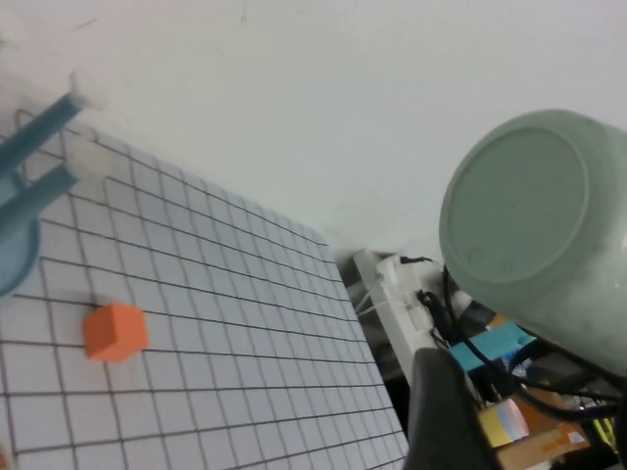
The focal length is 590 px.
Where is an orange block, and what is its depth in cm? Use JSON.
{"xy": [114, 330], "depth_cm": 50.5}
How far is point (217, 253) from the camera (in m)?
0.755
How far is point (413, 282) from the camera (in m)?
1.250
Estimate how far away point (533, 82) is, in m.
0.888
